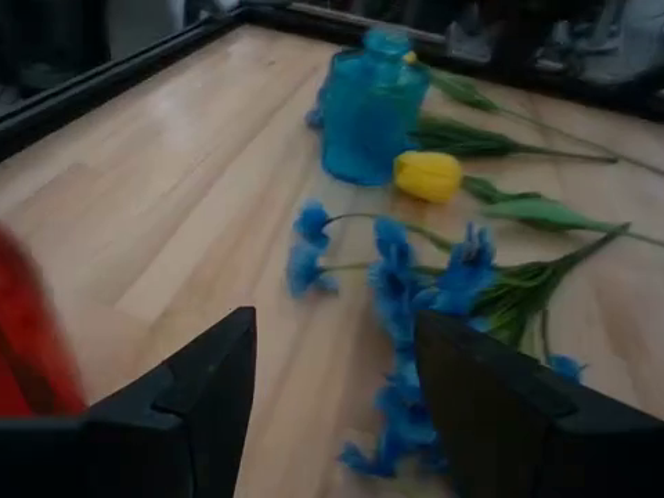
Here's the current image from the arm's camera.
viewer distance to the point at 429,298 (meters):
0.207
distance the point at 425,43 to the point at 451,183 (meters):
0.380
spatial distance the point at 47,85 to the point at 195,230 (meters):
2.231
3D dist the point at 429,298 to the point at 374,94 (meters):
0.154
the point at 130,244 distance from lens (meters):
0.244
